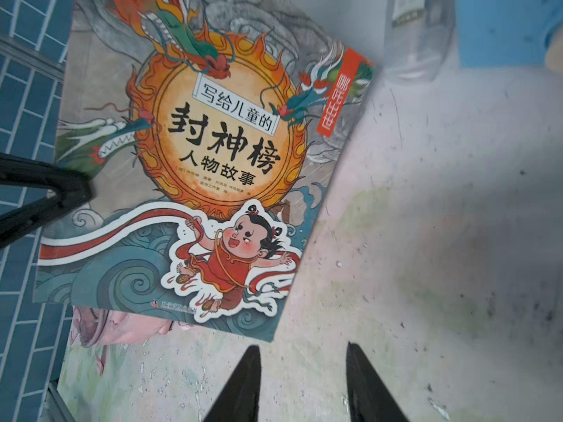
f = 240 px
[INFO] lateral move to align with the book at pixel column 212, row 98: 0.050 m left
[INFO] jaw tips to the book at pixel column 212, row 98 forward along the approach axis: 0.099 m
